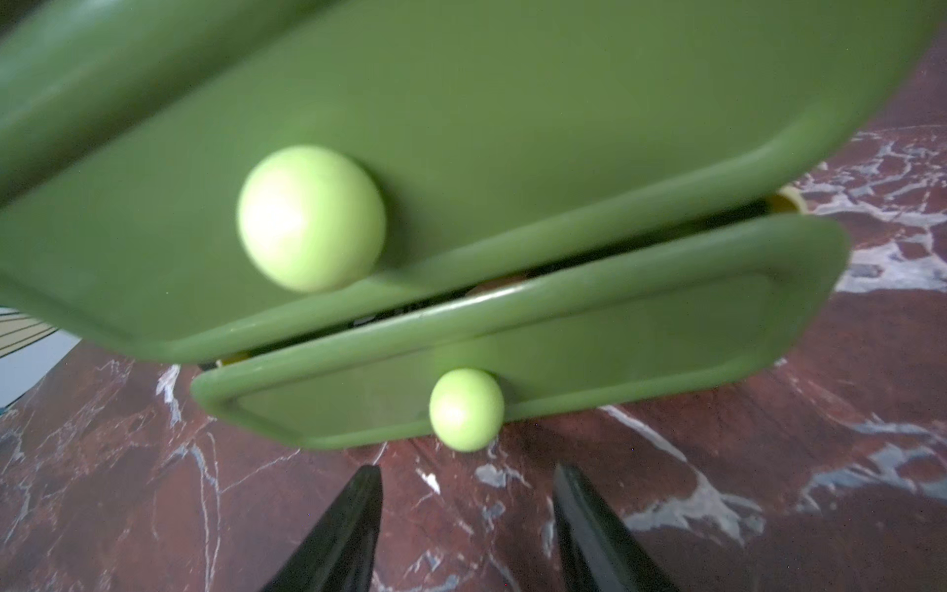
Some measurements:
How far from the tips of my gripper is the round knob at column 310, row 208 in inches? A rough figure will do. Reply in plain English. Answer: Distance from the fingertips to the round knob at column 310, row 208: 3 in.
so is the drawer at column 672, row 317 left of the tool tip or what
Write 1 for yes and 0 for no. Answer: 0
In the camera's picture, would you move the gripper up or down to point at the drawer at column 672, row 317? Reply in plain English. Answer: In this camera frame, the fingers aim at the drawer at column 672, row 317 once they move up.
